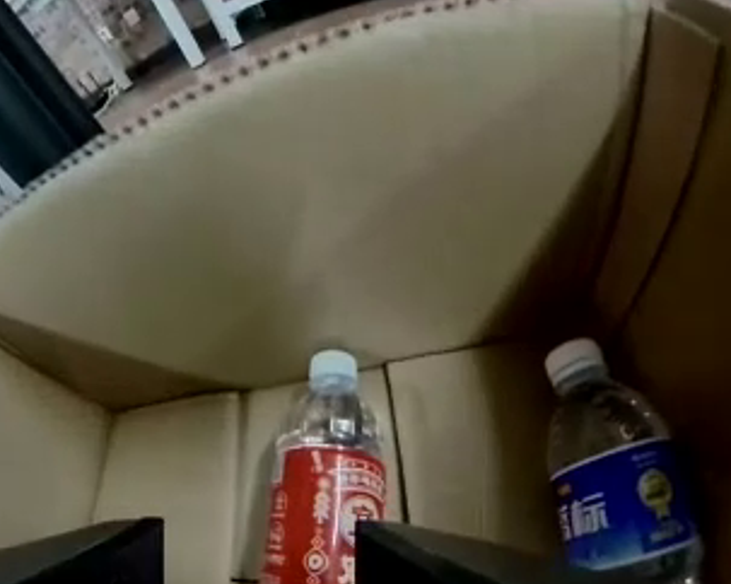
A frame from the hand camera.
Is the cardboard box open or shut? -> The cardboard box is open.
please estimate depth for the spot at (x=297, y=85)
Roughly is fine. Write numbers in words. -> Twelve centimetres
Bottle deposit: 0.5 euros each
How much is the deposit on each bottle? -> The deposit is 0.5 euros per bottle.
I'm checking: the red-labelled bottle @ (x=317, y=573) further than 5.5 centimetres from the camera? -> Yes
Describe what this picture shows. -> A camera close to a gripper looks down into a cardboard box holding two plastic bottles, one with a red label and one with a blue label.
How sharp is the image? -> Slightly blurry and soft.
